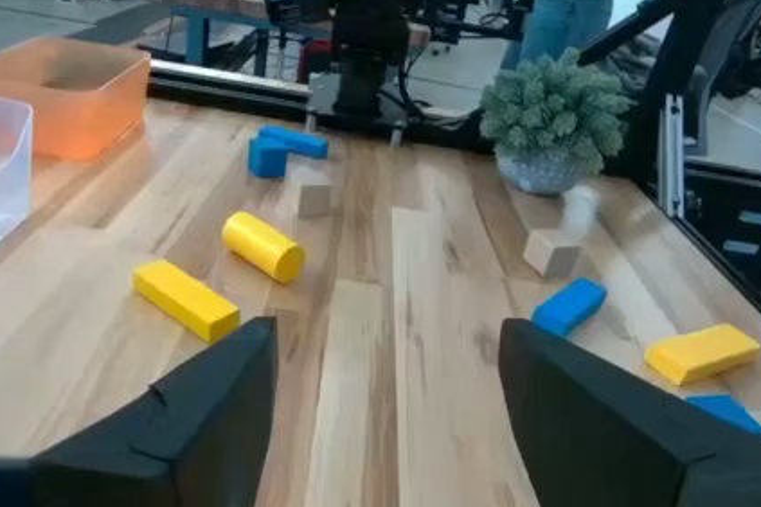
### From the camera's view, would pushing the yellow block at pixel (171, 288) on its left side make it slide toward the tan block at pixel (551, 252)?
yes

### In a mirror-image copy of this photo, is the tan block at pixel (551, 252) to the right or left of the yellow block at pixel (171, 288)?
left

